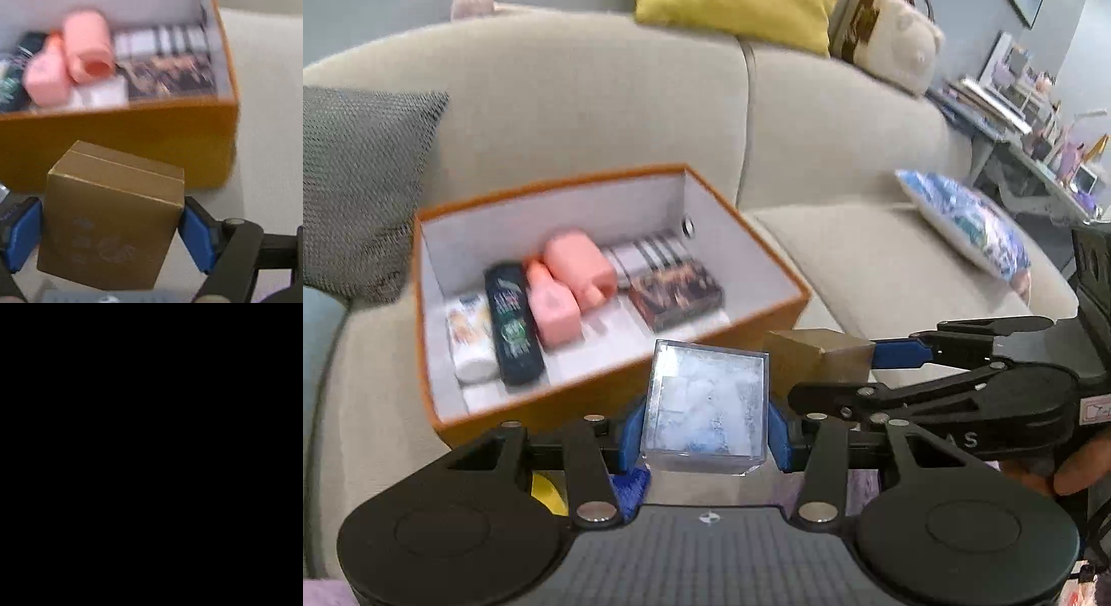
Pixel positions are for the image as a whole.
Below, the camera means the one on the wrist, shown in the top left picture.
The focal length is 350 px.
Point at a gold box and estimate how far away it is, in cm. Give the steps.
Location: (109, 222)
Edges: (43, 202), (173, 237)
Apparent size = √((173 − 43)² + (237 − 202)²) = 135 px
Actual size ≈ 5.1 cm
Depth = focal length × actual size / apparent size = 350 × 5.1 / 135 = 13.2 cm
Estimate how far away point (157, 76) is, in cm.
35.5
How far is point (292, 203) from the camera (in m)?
0.277
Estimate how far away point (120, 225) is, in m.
0.128
